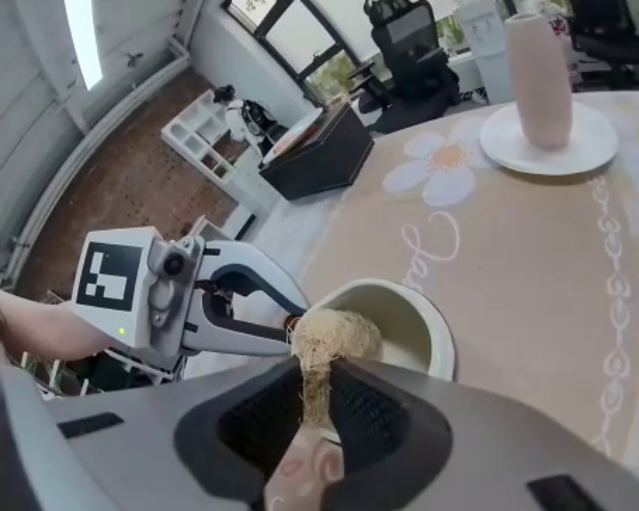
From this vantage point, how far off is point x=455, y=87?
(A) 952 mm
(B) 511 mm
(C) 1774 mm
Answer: A
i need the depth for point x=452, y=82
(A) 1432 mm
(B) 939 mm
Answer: B
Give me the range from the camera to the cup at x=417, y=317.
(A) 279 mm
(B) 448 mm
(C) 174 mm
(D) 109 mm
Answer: D
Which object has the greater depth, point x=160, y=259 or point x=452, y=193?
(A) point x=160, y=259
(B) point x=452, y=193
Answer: B
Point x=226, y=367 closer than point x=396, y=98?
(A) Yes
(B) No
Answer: A
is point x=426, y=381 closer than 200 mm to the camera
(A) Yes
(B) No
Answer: A
